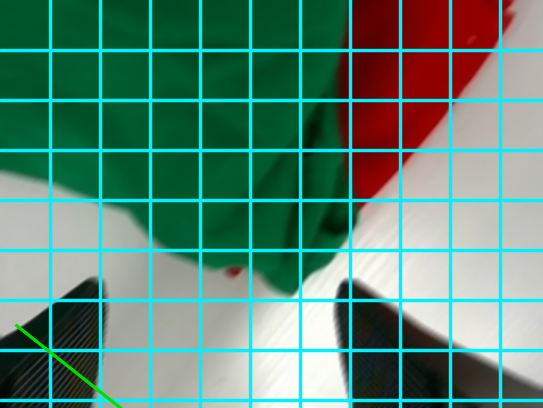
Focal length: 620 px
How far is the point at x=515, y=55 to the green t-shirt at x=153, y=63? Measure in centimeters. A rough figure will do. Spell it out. Nineteen centimetres.
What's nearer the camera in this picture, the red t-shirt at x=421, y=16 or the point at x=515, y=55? The red t-shirt at x=421, y=16.
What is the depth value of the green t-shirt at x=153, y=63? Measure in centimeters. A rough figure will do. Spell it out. Twenty-nine centimetres.
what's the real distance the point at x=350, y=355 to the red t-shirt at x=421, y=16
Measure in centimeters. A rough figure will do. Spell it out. Nineteen centimetres.
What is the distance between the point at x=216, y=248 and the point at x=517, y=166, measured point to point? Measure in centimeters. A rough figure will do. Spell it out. Seventeen centimetres.
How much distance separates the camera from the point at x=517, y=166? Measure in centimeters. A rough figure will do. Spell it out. Thirty-four centimetres.
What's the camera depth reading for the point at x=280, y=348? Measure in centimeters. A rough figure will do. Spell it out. Thirty-seven centimetres.
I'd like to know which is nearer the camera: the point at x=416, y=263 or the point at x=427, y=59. The point at x=427, y=59.
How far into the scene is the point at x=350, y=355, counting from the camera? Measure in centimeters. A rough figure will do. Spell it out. Fourteen centimetres.
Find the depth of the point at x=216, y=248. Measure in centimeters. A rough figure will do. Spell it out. Twenty-nine centimetres.
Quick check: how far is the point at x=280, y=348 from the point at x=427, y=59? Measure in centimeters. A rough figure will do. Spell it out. Nineteen centimetres.
